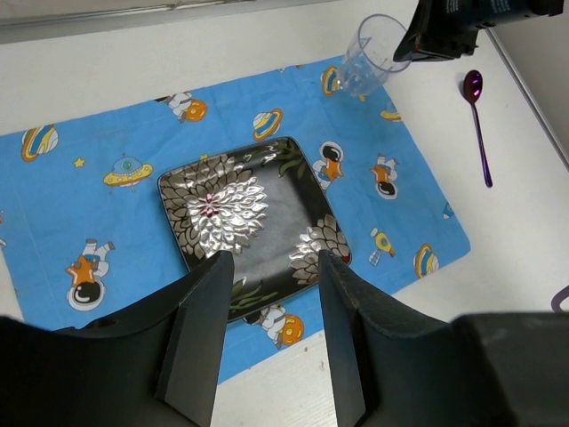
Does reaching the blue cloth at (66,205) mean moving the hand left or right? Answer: Left
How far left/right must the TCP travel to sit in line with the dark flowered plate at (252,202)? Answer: 38 mm to the left
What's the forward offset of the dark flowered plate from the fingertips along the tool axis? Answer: 214 mm
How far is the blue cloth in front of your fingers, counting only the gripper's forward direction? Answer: 181 mm
